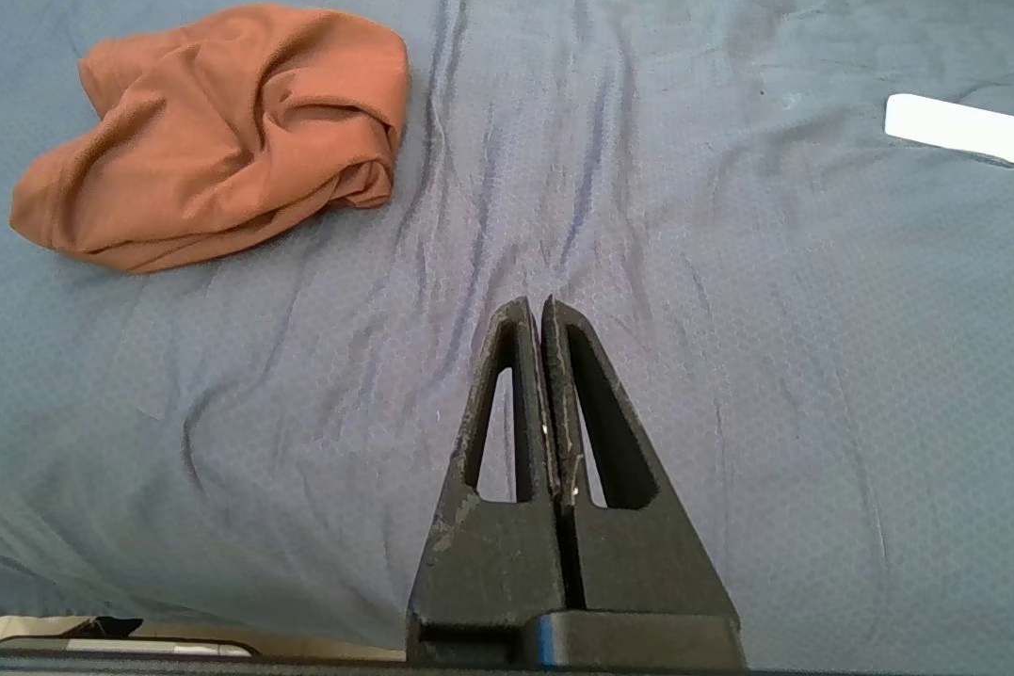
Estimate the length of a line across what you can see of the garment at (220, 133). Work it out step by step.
Actual span ≈ 28.1 cm
Opposite edges: (15, 187), (409, 84)
Apparent span = √((409 - 15)² + (187 - 84)²) = 407 px
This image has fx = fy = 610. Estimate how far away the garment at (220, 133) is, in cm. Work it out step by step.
Depth = focal length × actual span / apparent span = 610 × 28.1 / 407 = 42.1 cm
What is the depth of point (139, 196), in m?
0.39
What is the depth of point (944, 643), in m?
0.31
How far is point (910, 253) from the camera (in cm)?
39.5
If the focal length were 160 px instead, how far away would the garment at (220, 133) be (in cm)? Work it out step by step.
Depth = focal length × actual span / apparent span = 160 × 28.1 / 407 = 11.0 cm
